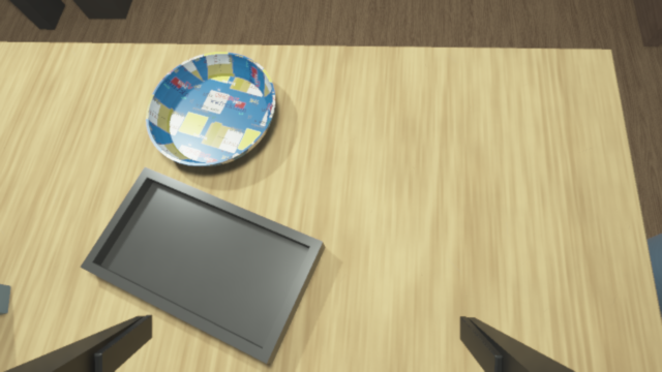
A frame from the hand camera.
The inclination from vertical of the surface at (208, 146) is 90 deg.
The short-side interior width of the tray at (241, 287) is 86 mm.
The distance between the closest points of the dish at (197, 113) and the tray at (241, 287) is 16 mm.
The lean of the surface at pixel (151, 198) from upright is 89 deg.
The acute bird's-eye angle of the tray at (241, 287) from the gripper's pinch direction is 24 deg.
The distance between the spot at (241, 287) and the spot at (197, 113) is 188 mm.
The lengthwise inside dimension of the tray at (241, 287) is 169 mm.
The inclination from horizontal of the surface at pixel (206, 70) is 60 deg.
